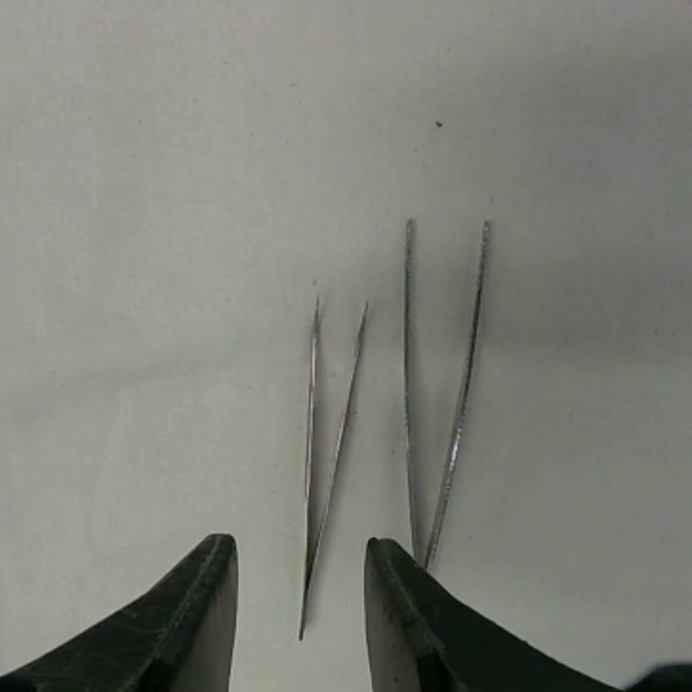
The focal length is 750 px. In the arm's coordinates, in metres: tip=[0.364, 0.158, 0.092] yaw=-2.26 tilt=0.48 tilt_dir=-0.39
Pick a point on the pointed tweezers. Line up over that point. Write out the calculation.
Pointed tweezers: pixel (315, 330)
Spot straight below the gripper: (333, 398)
Error right in the image ~ -0.005 m
Error up in the image ~ 0.020 m
Image right, in the arm's axes = (cos(yaw), sin(yaw)) = (cos(-2.26), sin(-2.26)) = (-0.636, -0.772)
Image up, in the arm's axes = (-sin(yaw), cos(yaw)) = (0.772, -0.636)
Move = error right * image right + error up * image up = -0.005 * (-0.636, -0.772) + 0.020 * (0.772, -0.636) = (0.019, -0.009) m
Target = tip + move = (0.364, 0.158) + (0.019, -0.009) = (0.383, 0.149) m
Length of the move = sqrt(0.019**2 + (-0.009)**2) = 0.021 m
Lined up to begin with (within 0.02 m)? 0.021 >= 0.02, so no
